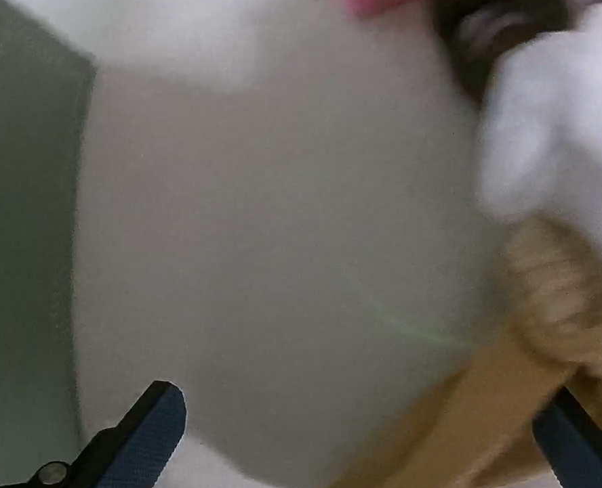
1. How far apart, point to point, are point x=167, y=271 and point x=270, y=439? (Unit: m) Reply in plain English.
Somewhere around 0.063 meters.
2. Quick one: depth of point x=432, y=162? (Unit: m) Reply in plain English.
0.118 meters, roughly.
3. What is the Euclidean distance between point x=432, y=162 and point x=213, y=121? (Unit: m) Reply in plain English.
About 0.071 meters.
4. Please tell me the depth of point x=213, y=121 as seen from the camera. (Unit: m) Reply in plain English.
About 0.132 meters.
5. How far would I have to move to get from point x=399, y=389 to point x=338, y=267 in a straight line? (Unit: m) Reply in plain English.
Around 0.041 meters, point to point.
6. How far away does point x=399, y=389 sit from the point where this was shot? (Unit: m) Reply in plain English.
0.116 meters.
